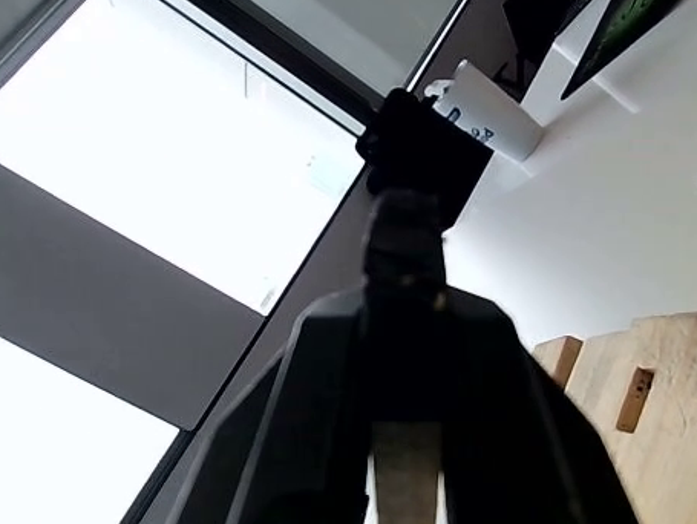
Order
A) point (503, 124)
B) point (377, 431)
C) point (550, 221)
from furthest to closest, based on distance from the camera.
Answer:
point (503, 124) → point (550, 221) → point (377, 431)

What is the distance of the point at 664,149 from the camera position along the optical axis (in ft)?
1.251

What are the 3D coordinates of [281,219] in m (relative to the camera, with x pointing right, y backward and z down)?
(-0.286, -2.054, -0.180)

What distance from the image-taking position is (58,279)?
168.4 centimetres

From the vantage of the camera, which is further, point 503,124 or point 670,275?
point 503,124

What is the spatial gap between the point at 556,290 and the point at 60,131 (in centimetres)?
205.5

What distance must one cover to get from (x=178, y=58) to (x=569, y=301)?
6.963 feet

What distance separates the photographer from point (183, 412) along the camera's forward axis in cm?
171.2

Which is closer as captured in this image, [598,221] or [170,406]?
[598,221]

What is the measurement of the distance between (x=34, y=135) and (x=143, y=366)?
97.8cm

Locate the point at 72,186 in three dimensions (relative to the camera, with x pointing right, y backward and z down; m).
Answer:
(-1.037, -1.899, -0.283)

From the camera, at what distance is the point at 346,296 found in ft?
0.291

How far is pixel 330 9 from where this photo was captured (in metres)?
2.280

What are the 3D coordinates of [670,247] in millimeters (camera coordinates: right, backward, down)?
(220, -301, -10)

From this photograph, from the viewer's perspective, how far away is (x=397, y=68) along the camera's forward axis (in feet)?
7.608

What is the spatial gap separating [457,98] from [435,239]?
691 millimetres

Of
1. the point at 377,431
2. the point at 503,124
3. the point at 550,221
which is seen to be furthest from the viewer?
the point at 503,124

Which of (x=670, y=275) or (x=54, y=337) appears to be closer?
(x=670, y=275)

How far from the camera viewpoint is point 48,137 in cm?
191.2

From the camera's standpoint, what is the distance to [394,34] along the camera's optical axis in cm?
234.4

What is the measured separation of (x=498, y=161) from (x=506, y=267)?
0.414m

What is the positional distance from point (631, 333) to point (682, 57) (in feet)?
1.182

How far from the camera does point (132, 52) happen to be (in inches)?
80.67
